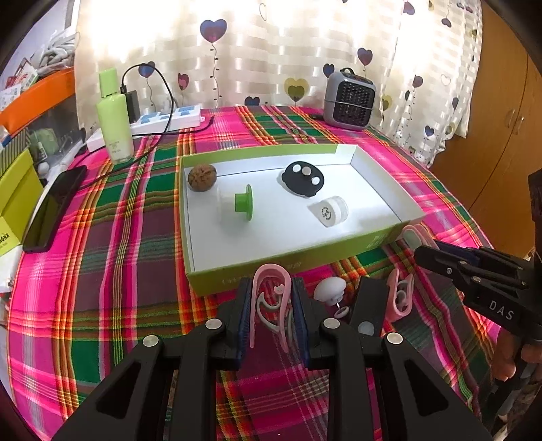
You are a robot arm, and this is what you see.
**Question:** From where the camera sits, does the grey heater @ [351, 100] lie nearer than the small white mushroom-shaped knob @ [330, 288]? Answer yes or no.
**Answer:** No

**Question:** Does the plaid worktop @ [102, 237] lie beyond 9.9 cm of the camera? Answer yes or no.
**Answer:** Yes

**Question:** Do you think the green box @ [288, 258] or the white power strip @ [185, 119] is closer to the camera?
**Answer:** I'd say the green box.

